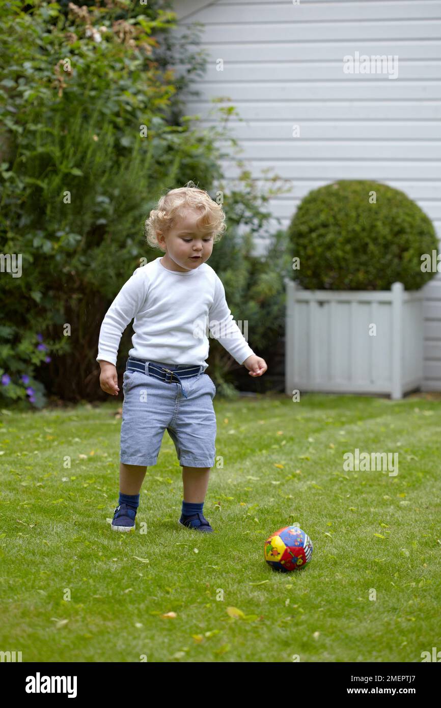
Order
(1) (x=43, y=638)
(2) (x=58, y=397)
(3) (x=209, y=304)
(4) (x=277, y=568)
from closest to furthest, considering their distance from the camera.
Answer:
(1) (x=43, y=638), (4) (x=277, y=568), (3) (x=209, y=304), (2) (x=58, y=397)

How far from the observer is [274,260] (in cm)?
791

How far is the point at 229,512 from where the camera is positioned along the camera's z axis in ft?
12.3

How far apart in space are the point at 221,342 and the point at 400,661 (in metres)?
1.74

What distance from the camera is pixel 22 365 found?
6516mm

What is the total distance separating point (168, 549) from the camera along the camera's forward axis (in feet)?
10.3

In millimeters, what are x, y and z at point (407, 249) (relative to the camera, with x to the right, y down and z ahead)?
(1645, -918, 7539)

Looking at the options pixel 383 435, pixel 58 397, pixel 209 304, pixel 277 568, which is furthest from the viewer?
pixel 58 397

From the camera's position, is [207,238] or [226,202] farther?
[226,202]

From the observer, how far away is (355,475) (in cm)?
457

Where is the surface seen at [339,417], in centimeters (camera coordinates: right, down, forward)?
(90, 48, 648)

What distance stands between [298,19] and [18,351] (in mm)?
4699

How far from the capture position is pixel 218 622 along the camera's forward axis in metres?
2.46

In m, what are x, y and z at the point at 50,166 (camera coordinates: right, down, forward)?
(-1.27, -1.40, 6.37)

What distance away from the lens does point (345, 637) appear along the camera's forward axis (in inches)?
94.0

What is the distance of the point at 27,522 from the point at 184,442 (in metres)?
0.72

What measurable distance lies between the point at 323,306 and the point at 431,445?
2636 millimetres

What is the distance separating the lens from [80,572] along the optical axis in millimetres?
2867

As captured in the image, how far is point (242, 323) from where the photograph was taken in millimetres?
7422

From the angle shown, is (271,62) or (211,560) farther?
(271,62)

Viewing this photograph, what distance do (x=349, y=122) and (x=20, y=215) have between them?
379 centimetres

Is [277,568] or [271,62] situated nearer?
[277,568]

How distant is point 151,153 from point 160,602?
4.87 meters
